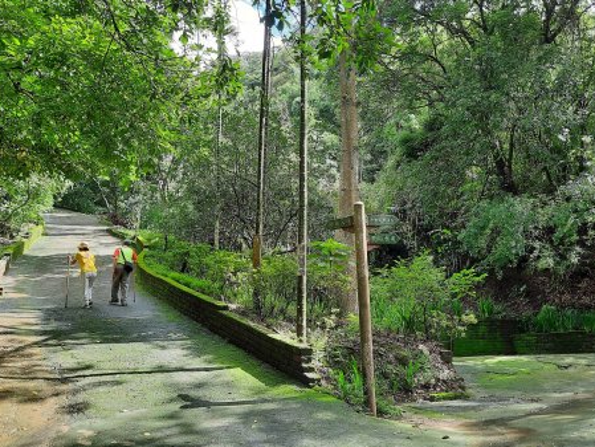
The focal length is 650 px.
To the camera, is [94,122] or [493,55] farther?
[493,55]

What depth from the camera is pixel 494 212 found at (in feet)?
55.4

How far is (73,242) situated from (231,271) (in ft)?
81.2

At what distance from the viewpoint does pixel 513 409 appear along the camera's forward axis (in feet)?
29.8

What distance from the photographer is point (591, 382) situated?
11.5 m

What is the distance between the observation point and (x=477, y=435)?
717cm

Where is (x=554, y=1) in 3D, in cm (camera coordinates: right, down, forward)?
(738, -635, 1838)

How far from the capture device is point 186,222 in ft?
70.3

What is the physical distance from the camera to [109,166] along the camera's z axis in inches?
444

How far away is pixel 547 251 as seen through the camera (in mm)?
16908

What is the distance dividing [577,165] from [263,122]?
9894 millimetres

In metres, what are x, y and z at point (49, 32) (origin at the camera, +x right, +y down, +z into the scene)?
(-3.80, -2.93, 10.00)

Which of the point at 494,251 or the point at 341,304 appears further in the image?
the point at 494,251

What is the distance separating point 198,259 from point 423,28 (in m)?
10.5

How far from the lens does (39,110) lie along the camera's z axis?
9852mm

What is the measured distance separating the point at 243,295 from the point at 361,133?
71.3 feet

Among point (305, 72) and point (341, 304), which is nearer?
point (305, 72)

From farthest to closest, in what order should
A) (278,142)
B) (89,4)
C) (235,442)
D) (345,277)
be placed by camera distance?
(278,142) > (345,277) > (89,4) > (235,442)

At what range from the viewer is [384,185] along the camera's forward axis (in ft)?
77.8

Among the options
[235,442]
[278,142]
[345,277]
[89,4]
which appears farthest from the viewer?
[278,142]

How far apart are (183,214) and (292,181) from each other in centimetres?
377

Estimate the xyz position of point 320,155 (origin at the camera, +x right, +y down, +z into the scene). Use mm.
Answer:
(763, -2284, 21801)

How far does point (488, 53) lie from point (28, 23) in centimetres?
1185
